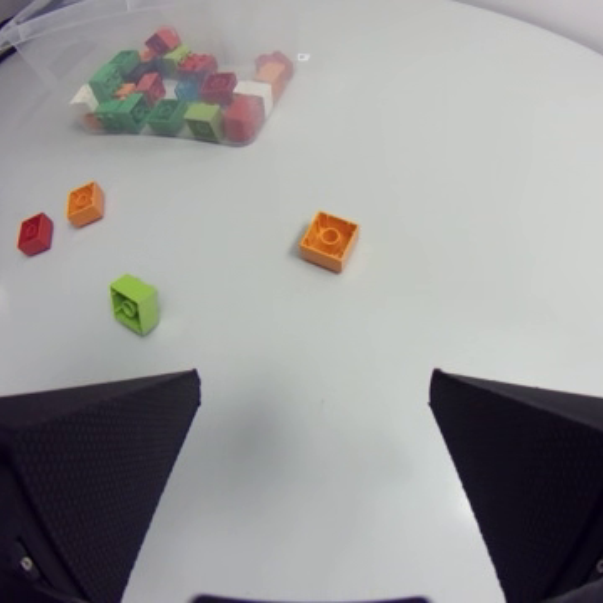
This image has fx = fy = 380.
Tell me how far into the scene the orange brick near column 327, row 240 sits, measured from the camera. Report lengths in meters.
0.273 meters.
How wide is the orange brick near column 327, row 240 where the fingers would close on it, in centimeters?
3.5 centimeters.
